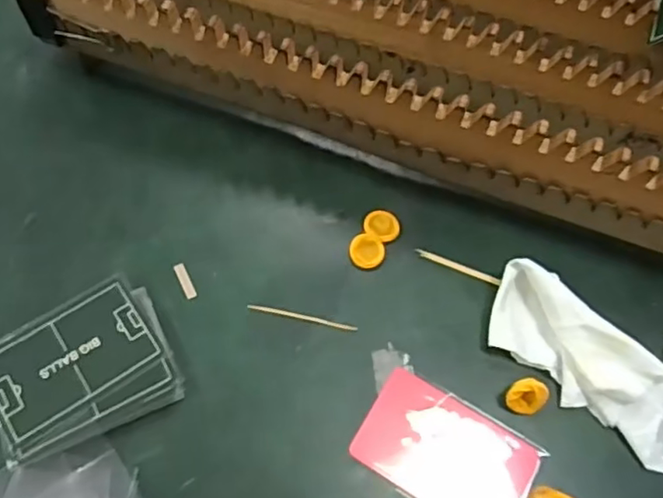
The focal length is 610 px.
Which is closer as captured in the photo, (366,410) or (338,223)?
(366,410)

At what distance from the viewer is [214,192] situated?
1.204 feet

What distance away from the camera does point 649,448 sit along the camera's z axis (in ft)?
1.035

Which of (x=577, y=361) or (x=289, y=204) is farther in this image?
(x=289, y=204)

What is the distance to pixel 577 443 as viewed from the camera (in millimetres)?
326

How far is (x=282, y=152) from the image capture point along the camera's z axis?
381mm

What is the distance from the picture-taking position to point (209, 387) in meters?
0.320

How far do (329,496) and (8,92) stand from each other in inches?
12.45

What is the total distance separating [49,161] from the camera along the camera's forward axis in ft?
1.203

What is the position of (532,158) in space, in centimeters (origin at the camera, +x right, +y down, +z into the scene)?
(10.7, -4.8, 32.4)

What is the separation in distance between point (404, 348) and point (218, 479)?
11.9 cm

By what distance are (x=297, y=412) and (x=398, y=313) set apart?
7.9 cm

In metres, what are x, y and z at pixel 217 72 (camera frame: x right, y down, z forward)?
(-0.068, -0.104, 0.358)

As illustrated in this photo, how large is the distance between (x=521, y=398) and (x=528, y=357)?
2.4 cm

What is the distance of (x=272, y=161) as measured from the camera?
0.378m

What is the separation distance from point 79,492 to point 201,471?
58mm

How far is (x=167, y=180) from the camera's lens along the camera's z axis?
366 millimetres

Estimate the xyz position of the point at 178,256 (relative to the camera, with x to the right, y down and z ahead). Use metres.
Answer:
(-0.088, 0.004, 0.350)

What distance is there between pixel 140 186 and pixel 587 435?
0.945 feet

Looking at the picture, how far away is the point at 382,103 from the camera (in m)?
0.328
